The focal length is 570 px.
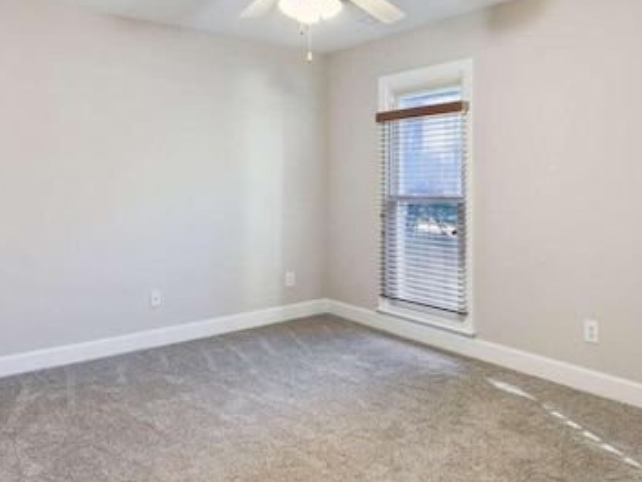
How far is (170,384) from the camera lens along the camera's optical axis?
3596mm

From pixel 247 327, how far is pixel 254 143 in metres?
1.55

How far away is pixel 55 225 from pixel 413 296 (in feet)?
8.73

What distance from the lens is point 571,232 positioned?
3393mm

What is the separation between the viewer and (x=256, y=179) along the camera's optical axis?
4.84 meters

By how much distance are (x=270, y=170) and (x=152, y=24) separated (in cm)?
151

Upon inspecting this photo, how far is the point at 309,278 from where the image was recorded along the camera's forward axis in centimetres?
525

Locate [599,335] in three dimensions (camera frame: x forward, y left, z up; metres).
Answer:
(3.30, -1.62, -0.54)

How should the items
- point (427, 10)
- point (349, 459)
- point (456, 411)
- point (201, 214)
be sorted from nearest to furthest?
point (349, 459) < point (456, 411) < point (427, 10) < point (201, 214)

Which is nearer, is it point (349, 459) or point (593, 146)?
point (349, 459)

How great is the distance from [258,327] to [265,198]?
1.10 m

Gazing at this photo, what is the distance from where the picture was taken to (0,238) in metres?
3.70

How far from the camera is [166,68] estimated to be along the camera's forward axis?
4259 mm

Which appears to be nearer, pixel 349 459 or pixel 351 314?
pixel 349 459

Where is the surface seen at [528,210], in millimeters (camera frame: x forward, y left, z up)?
(3616, -1344, 201)

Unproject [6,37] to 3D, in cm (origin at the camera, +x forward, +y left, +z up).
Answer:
(359, 201, 131)

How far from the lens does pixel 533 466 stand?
2522mm

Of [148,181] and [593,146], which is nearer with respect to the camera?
[593,146]

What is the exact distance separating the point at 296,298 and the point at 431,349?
4.71 ft

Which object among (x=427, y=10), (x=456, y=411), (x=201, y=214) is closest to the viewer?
(x=456, y=411)

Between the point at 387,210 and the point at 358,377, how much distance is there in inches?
60.0

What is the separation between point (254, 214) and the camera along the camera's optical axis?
4854 millimetres

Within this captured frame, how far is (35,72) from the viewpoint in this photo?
3.71m
